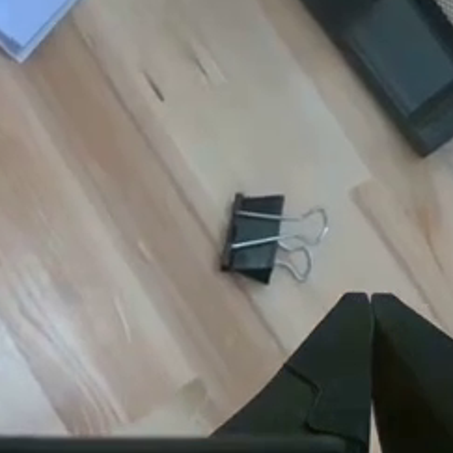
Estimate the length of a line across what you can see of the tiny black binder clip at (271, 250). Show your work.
Physical size ~ 3.4 cm
Edge pixels: (265, 283), (283, 199)
Size in the image = sqrt((283 - 265)**2 + (283 - 199)**2) = 86 px
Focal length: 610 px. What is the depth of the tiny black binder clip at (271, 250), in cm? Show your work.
Depth = focal length * physical size / size in the image = 610 * 3.4 / 86 = 24.1 cm
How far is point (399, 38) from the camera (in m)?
0.357
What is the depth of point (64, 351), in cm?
18.6
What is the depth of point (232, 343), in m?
0.218
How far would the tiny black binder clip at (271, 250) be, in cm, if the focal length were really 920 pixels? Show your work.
Depth = focal length * physical size / size in the image = 920 * 3.4 / 86 = 36.4 cm
